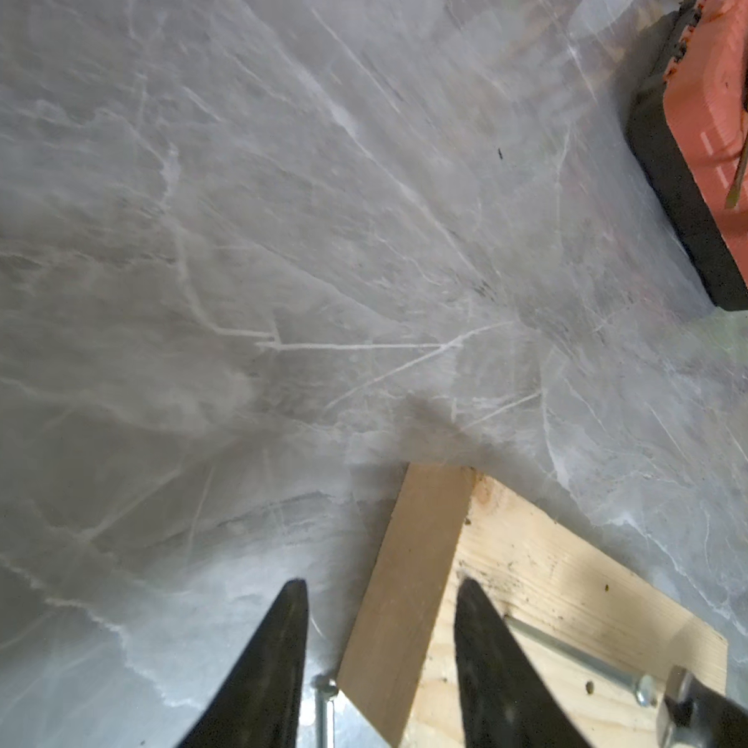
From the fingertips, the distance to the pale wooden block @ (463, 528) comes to 5.0 cm.
